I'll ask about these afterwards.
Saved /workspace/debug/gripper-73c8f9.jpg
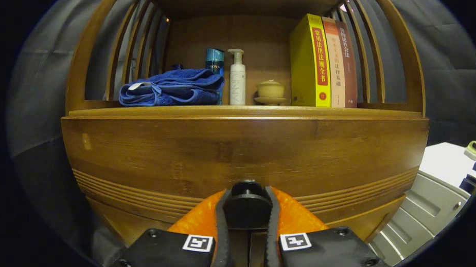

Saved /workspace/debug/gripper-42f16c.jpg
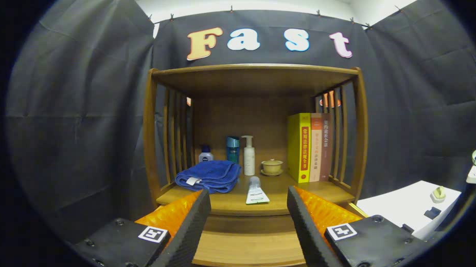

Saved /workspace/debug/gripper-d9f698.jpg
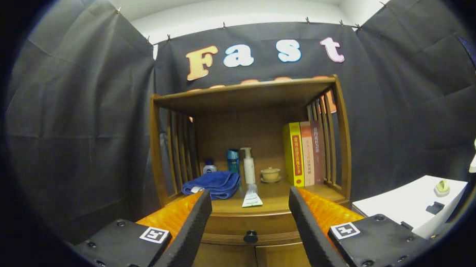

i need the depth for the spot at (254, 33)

It's about 1.354 metres away.

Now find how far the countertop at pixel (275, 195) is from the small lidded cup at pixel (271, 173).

I'd say 0.163 metres.

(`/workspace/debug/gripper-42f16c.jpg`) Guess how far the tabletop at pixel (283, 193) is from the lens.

I'd say 0.471 metres.

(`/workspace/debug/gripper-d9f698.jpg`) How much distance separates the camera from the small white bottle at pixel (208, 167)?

0.774 metres.

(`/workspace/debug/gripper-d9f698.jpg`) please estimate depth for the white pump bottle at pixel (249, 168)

I'd estimate 0.755 metres.

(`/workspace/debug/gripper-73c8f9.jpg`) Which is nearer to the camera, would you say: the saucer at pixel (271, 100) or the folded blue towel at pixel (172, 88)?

The folded blue towel, I think.

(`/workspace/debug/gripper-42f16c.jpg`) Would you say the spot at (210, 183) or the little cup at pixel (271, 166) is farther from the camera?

The little cup at pixel (271, 166) lies farther out.

